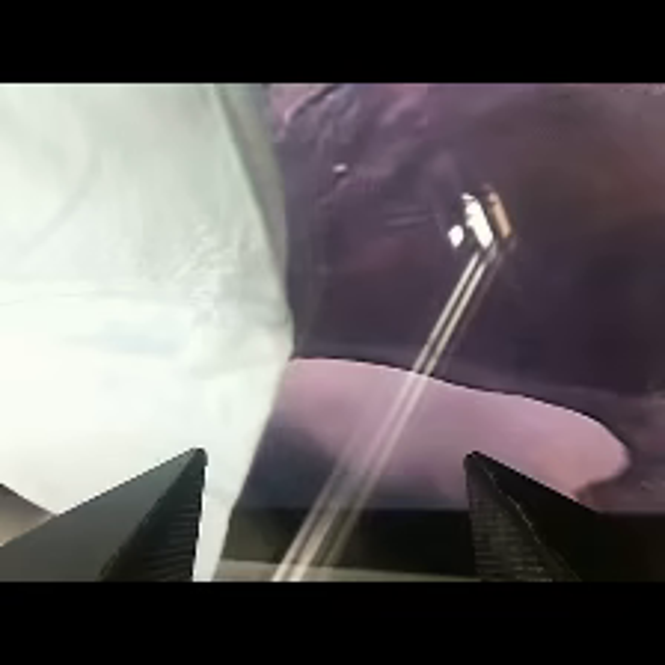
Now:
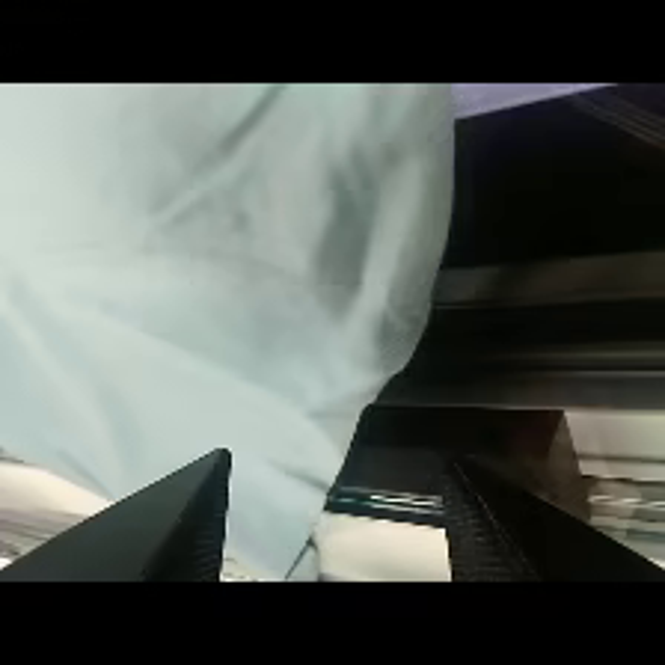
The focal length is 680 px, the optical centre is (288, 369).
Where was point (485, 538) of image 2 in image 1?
on the gripper
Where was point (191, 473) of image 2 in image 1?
on the gripper
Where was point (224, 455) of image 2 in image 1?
on the gripper
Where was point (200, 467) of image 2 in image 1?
on the gripper
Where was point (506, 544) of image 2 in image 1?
on the gripper
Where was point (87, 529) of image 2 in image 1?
on the gripper
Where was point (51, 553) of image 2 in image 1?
on the gripper
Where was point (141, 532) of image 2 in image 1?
on the gripper
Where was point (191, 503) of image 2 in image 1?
on the gripper
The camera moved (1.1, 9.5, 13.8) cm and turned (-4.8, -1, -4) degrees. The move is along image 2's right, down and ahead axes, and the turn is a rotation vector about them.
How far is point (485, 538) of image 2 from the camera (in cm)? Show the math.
In image 1: it moves with the camera, so can't triangulate
Depth by eye: about 14.0 cm
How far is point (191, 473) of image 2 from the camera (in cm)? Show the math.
In image 1: it moves with the camera, so can't triangulate
Depth by eye: about 14.8 cm
